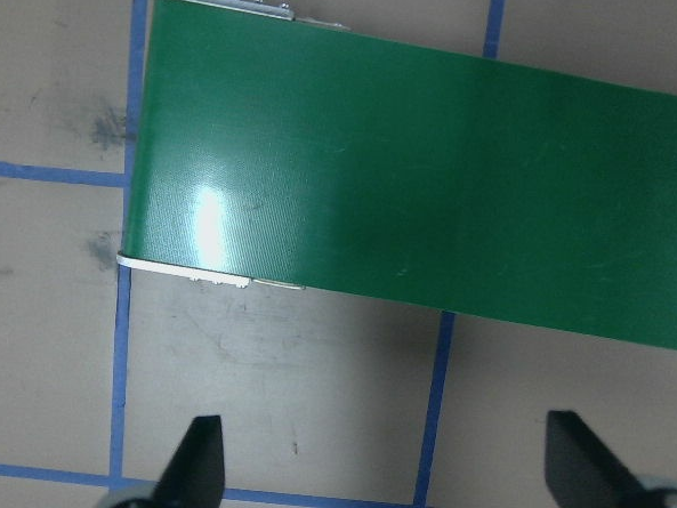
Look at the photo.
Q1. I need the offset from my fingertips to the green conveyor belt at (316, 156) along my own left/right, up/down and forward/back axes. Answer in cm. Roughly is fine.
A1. Go 3 cm left, 9 cm up and 16 cm forward.

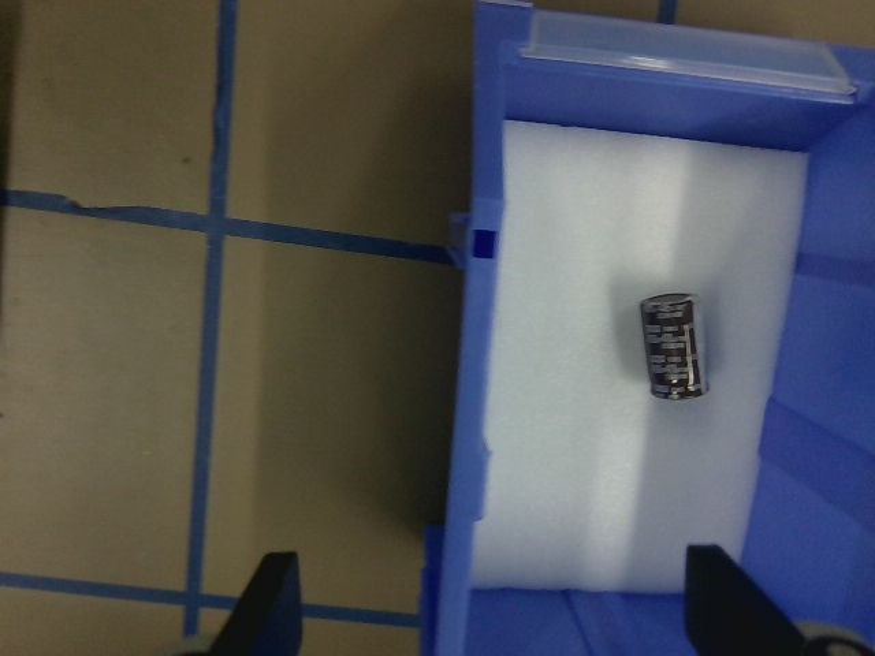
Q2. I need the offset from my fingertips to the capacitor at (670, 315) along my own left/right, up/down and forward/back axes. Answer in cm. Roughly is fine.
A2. Go 11 cm right, 5 cm up and 20 cm forward.

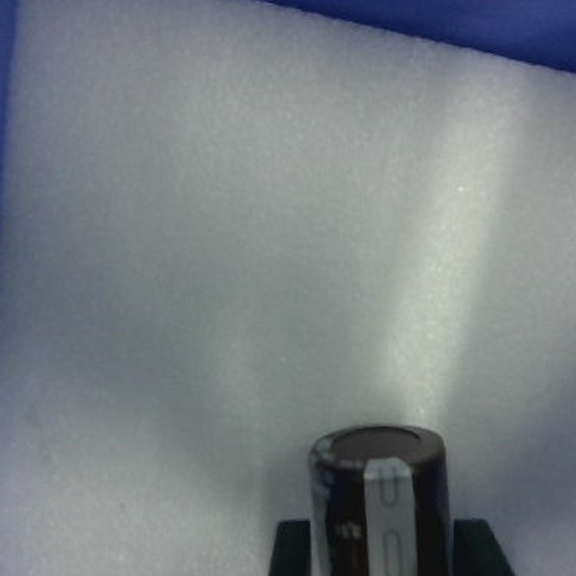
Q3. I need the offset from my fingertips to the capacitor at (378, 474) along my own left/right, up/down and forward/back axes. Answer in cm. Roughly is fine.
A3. Go 0 cm left, 3 cm up and 2 cm back.

